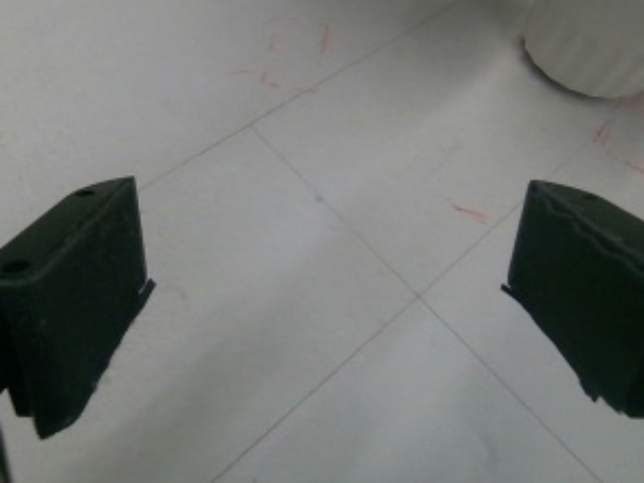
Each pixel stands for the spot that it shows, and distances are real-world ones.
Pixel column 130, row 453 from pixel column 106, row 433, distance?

I'd say 0.9 centimeters.

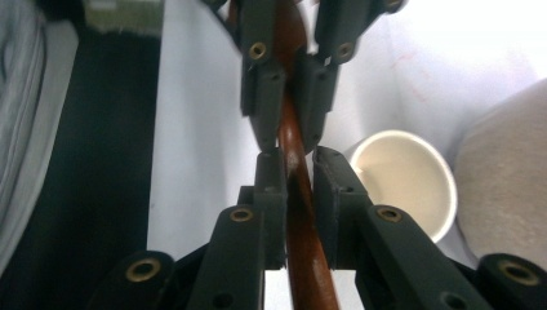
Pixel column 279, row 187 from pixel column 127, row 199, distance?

I'd say 19.5 centimeters.

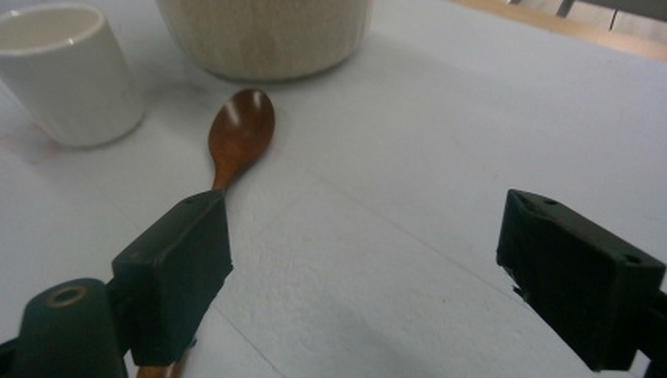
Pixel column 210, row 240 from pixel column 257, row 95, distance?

I'd say 16.8 centimeters.

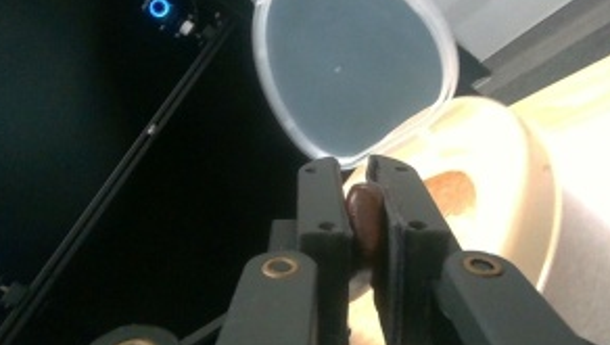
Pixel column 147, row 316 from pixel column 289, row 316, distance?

I'd say 122.1 centimeters.

